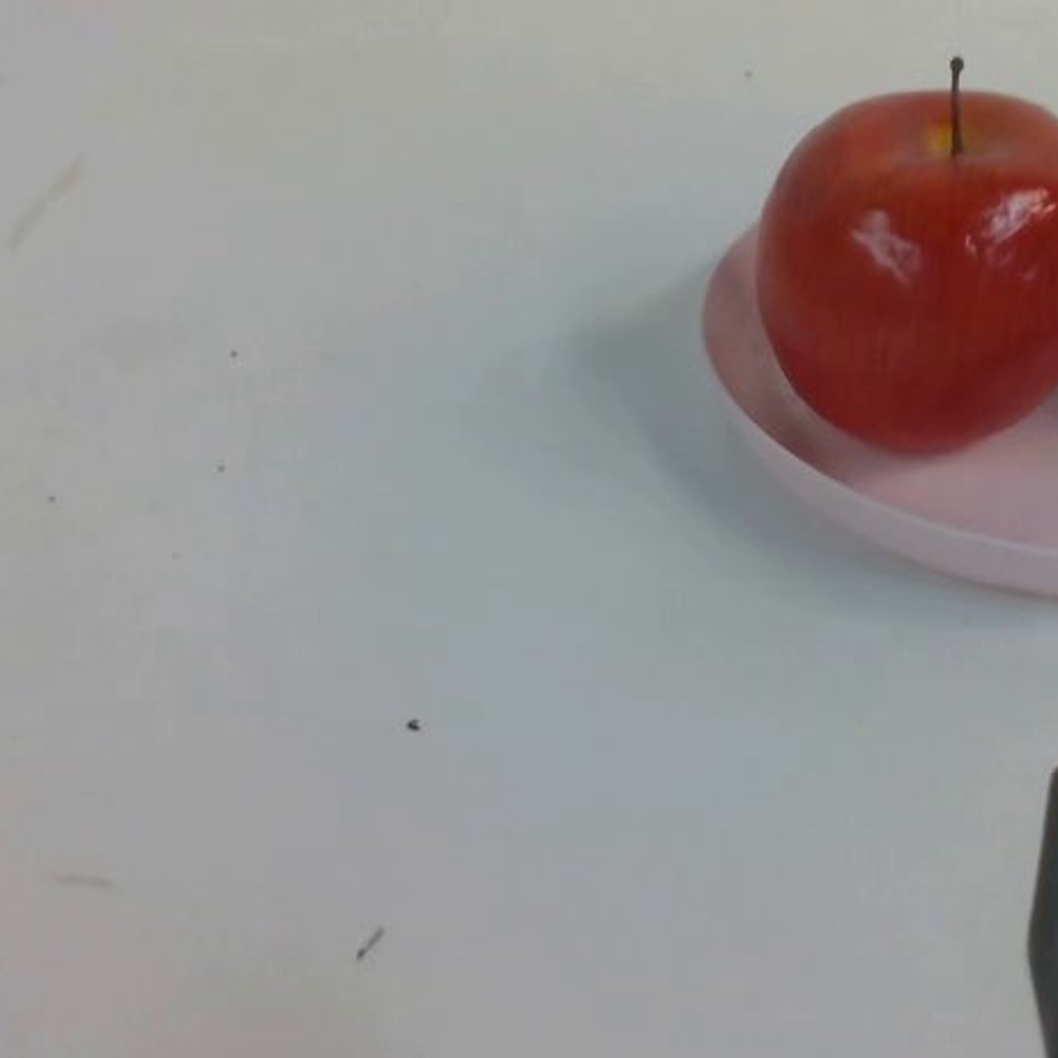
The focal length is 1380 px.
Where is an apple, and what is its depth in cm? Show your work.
Location: (937, 242)
Edge pixels: (867, 103), (1008, 425)
Size in the image = √((1008 − 867)² + (425 − 103)²) = 352 px
Actual size ≈ 8.0 cm
Distance = focal length × actual size ÷ size in the image = 1380 × 8.0 ÷ 352 = 31.4 cm
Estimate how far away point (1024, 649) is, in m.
0.29
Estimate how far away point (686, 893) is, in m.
0.25
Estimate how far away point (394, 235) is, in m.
0.44
